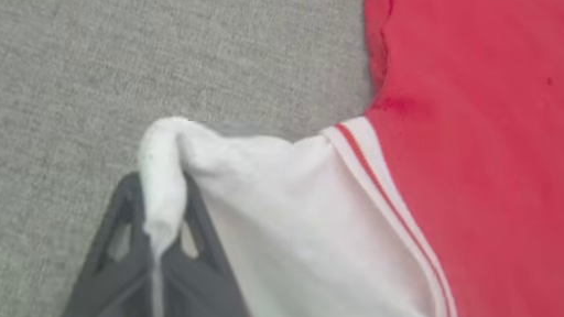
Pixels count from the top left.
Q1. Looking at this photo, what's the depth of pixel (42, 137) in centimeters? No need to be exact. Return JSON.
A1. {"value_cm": 15}

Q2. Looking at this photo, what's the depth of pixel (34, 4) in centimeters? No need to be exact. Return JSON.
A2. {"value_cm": 17}

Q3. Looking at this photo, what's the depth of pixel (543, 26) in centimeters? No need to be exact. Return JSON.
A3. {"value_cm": 26}

